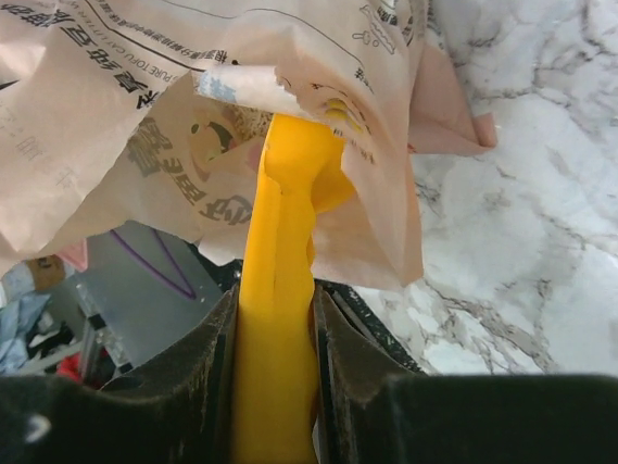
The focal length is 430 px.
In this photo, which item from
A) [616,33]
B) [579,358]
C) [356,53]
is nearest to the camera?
[356,53]

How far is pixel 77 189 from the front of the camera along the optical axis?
0.139 metres

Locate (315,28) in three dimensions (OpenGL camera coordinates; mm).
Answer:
(2, 74, -156)

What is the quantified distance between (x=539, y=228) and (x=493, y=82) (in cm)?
9.1

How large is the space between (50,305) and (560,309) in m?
2.257

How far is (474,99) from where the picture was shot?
0.261 m

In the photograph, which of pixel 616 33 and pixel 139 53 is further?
pixel 616 33

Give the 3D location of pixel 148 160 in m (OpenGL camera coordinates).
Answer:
(-0.067, 0.030, -0.175)

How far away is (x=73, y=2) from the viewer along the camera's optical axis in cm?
17.5

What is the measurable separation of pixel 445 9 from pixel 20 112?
0.762ft

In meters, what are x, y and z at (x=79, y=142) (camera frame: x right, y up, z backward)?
(-0.085, 0.033, -0.155)

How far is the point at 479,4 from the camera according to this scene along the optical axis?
9.64 inches

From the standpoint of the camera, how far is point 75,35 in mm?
167

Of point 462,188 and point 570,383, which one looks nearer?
point 570,383

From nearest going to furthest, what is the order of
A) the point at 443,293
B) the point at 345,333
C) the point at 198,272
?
the point at 345,333 → the point at 443,293 → the point at 198,272

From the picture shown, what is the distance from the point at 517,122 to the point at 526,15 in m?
0.056

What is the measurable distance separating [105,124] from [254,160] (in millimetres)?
70

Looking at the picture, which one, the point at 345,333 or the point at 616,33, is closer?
the point at 345,333

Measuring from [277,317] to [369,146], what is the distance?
7.0 centimetres

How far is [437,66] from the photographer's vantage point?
0.783 ft

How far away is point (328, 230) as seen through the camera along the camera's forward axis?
0.178 metres

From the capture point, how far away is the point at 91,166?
0.148 metres

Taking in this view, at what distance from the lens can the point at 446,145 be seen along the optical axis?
0.268 meters
